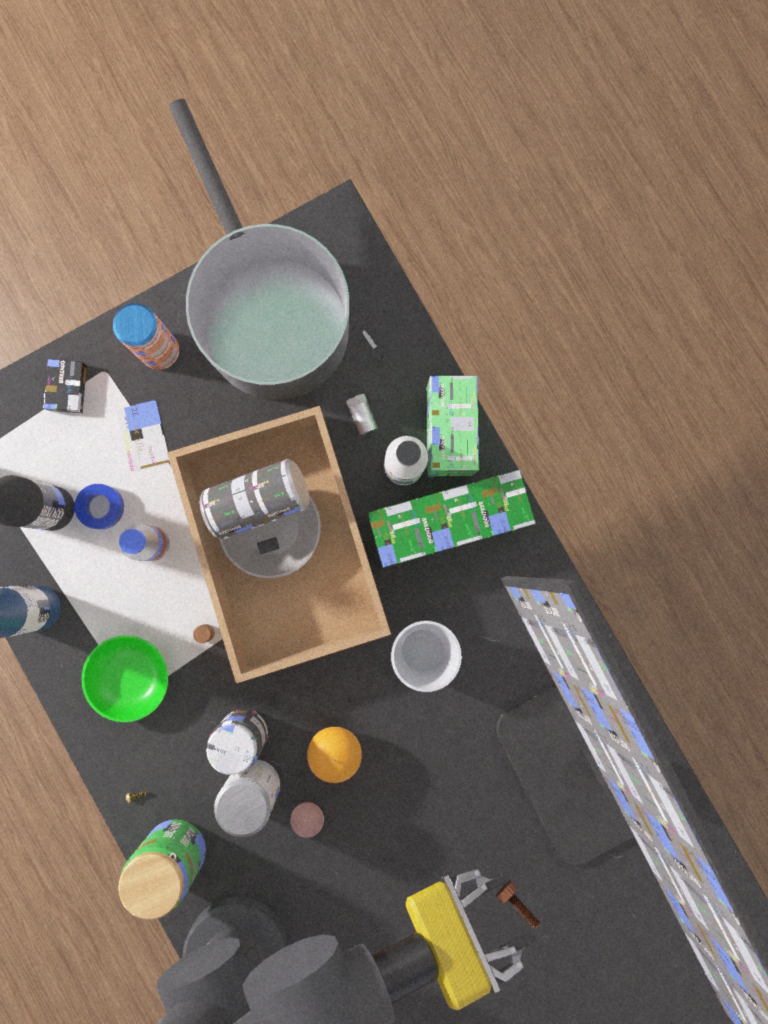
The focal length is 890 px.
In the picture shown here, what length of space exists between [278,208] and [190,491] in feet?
3.616

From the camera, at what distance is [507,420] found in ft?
6.590

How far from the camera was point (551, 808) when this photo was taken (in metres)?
1.164

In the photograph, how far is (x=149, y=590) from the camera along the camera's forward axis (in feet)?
3.875

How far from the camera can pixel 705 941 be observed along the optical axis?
898 millimetres

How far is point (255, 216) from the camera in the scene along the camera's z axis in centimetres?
202.7

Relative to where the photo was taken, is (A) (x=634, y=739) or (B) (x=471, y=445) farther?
(B) (x=471, y=445)

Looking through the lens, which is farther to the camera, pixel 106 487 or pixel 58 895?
pixel 58 895

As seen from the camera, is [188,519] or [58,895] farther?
[58,895]

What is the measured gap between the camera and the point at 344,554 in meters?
1.186

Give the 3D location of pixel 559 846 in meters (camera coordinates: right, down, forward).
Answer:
(0.228, 0.435, 1.161)

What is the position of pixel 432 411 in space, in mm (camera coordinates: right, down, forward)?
(61, -127, 1128)

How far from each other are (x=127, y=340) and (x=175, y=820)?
611 millimetres

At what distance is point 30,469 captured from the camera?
3.898 ft

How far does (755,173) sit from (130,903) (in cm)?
197.2

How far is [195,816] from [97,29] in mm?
1792

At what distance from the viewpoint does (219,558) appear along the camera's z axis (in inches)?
46.57
